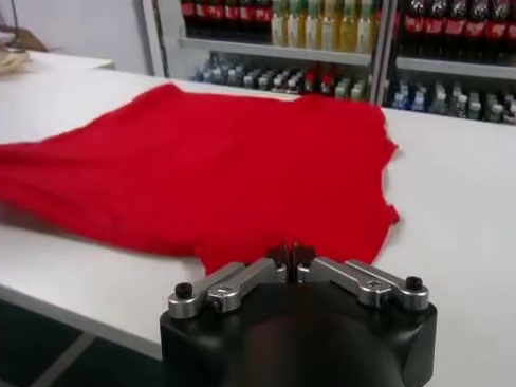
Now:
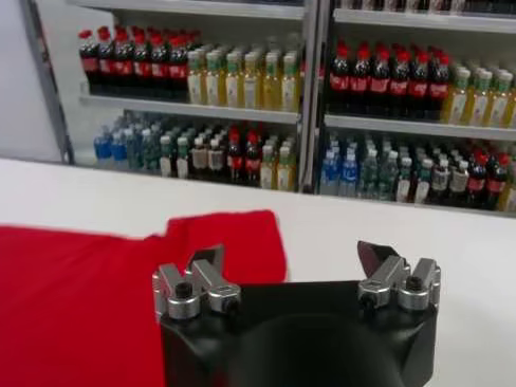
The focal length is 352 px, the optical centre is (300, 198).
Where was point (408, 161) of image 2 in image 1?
[477, 106]
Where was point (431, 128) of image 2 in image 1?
[506, 72]
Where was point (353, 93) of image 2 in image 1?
[427, 35]
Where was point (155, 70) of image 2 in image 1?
[243, 13]
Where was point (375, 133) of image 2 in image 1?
[446, 79]
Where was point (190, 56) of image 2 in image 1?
[275, 0]
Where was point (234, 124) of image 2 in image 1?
[310, 67]
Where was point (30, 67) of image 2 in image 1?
[131, 15]
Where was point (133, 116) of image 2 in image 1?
[219, 60]
